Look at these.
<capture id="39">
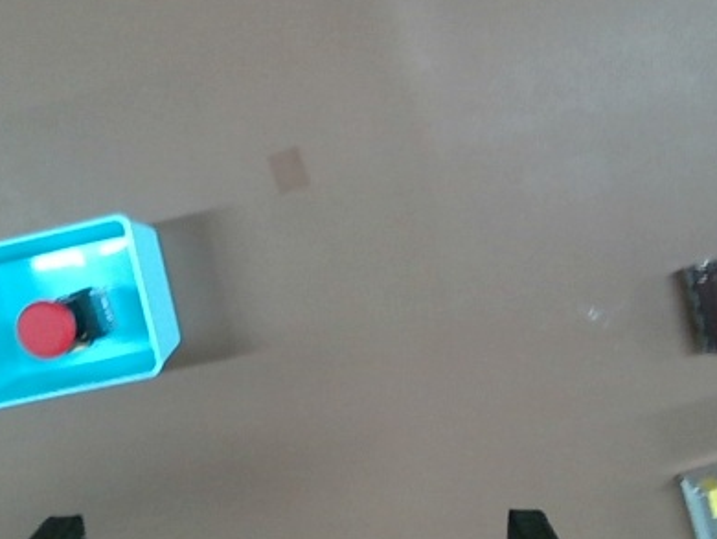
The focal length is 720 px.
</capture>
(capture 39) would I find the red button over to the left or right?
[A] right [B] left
[B]

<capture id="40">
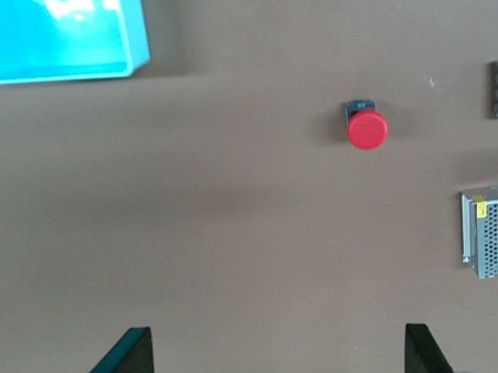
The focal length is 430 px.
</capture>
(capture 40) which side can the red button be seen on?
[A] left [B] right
[B]

